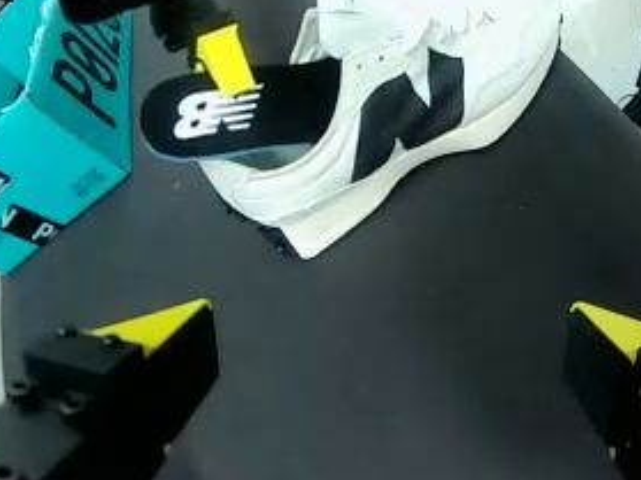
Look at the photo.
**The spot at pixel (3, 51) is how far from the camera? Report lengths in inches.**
Maybe 27.1 in.

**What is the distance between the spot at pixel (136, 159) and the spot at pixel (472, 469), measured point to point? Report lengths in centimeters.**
About 45.2 cm apart.

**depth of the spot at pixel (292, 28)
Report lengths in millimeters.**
Somewhere near 478 mm.

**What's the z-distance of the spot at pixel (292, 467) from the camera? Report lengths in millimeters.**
Its depth is about 314 mm.

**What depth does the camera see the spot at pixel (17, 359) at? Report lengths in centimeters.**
Somewhere near 50.6 cm.

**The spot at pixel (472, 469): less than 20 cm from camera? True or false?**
False.

